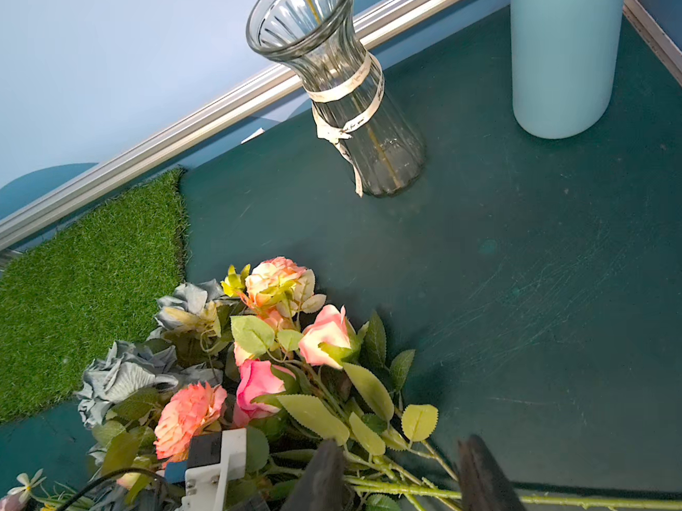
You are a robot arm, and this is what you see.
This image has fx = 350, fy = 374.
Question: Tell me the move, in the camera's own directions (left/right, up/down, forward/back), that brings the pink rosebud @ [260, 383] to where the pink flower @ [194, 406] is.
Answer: left by 5.1 centimeters, down by 1.3 centimeters and back by 2.5 centimeters

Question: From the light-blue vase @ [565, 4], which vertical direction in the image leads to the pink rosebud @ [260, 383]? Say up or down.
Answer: down

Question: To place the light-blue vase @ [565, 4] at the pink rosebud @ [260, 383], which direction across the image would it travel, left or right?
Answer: left

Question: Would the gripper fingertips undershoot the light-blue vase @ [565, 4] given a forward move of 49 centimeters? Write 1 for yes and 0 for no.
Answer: 0

